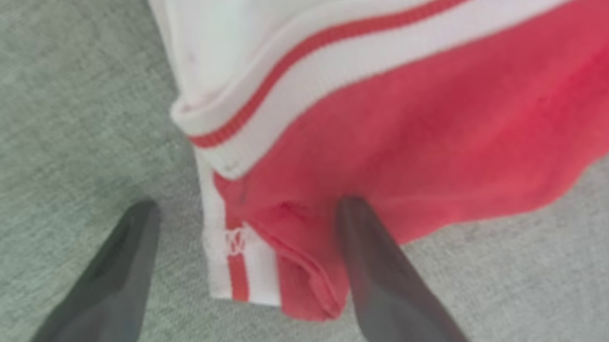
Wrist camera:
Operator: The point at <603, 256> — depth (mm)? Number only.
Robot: 133
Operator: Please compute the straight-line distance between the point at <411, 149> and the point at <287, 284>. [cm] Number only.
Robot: 4.2
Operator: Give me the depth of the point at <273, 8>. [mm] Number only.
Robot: 79
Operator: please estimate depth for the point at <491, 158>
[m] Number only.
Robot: 0.105
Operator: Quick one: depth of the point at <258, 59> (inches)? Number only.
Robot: 3.2
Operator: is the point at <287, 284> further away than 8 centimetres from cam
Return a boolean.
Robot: True
